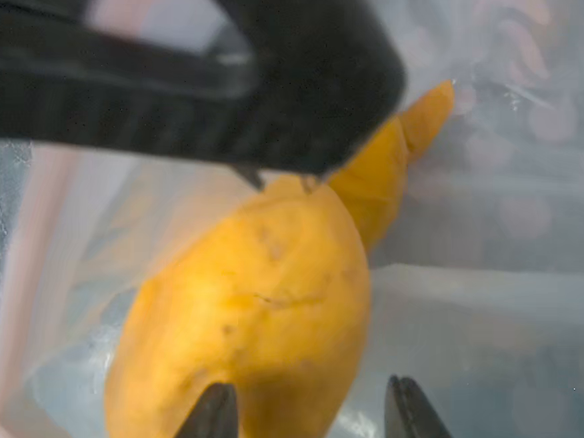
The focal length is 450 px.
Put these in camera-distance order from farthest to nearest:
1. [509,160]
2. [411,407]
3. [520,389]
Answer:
[509,160], [520,389], [411,407]

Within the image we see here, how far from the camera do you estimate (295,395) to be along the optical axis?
10.3 centimetres

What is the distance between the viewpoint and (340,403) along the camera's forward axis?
0.368 feet

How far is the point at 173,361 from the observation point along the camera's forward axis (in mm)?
101

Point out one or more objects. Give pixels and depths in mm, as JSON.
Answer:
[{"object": "potato", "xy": [251, 303], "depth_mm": 100}]

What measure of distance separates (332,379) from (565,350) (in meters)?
0.161

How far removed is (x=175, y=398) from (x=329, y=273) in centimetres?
4.0

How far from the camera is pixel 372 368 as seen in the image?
0.226 metres

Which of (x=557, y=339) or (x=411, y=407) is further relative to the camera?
(x=557, y=339)

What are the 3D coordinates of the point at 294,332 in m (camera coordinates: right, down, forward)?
(0.001, 0.022, 0.102)

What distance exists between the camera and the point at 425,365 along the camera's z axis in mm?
222

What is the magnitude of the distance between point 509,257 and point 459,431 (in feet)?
0.260

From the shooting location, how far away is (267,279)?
0.101 meters

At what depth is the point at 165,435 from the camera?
0.103 m

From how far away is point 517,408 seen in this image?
0.692 feet

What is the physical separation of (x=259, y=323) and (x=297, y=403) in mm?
19

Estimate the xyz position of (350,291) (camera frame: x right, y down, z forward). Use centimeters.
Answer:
(1.4, 1.5, 10.7)

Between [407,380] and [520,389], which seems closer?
[407,380]
